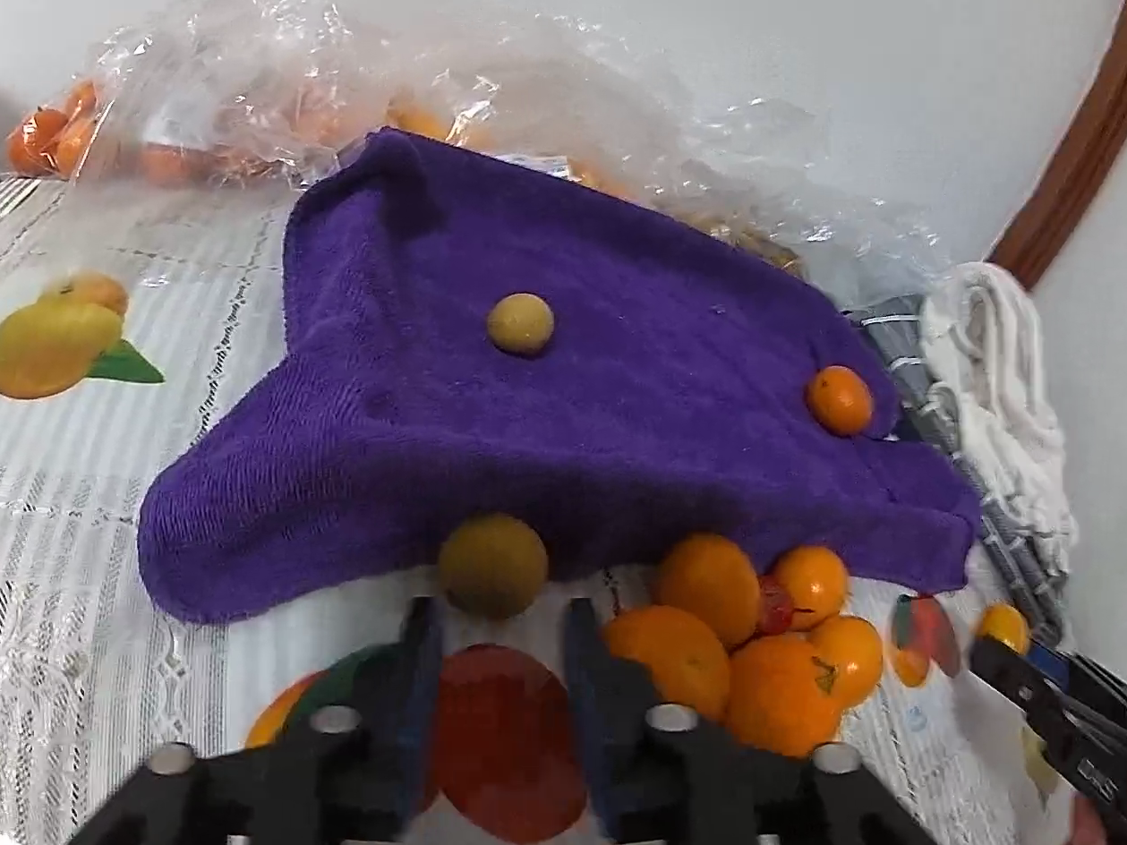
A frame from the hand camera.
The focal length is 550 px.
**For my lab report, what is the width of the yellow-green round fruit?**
2.6cm

